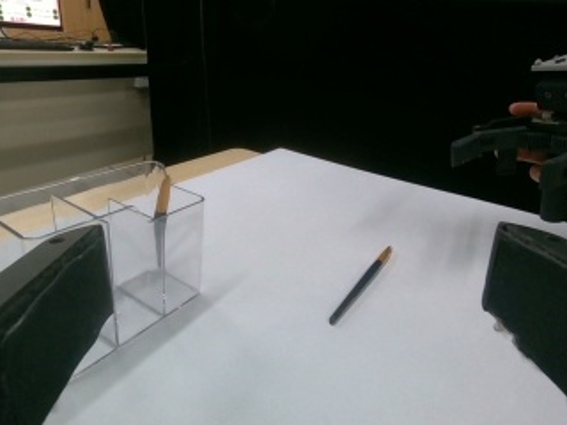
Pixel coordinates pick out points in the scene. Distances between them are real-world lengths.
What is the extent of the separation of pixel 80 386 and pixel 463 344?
0.269 meters

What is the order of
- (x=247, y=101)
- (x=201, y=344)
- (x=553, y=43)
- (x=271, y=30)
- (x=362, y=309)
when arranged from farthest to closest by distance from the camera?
(x=247, y=101) > (x=271, y=30) > (x=553, y=43) > (x=362, y=309) > (x=201, y=344)

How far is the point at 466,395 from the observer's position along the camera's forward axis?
25.5 centimetres

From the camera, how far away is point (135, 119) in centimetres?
176.4

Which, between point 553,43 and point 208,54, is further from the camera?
point 208,54

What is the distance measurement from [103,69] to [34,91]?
0.421 m

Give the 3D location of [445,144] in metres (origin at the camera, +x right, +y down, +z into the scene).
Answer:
(0.479, -0.203, 1.172)

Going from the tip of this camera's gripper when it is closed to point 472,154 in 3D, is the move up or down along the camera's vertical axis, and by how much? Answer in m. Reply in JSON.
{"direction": "up", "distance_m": 0.067}

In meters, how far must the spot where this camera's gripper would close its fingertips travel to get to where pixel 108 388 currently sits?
0.178

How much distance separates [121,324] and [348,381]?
151mm

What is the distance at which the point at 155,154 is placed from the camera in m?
1.477

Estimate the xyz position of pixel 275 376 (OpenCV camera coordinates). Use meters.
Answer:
(-0.006, 0.105, 0.246)

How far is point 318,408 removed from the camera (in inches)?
9.03

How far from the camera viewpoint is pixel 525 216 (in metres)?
0.554

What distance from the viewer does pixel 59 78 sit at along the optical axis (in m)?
1.012

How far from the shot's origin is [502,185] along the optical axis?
1.129 meters

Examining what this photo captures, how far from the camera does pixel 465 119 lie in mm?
1130

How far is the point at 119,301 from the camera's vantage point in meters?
0.234

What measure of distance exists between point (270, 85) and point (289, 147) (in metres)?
0.241

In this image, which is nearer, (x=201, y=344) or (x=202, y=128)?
(x=201, y=344)

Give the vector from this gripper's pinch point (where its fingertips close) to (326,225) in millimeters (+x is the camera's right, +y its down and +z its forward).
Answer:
(48, 8, 345)

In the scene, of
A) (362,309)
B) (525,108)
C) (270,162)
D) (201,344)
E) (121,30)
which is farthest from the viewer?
(121,30)

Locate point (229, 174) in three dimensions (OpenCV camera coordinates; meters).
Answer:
(-0.084, -0.059, 0.586)

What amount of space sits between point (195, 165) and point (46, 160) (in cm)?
111.9

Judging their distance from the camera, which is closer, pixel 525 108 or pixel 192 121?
pixel 525 108

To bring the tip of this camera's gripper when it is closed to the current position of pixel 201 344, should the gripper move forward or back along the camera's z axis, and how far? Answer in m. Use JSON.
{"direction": "forward", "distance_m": 0.148}
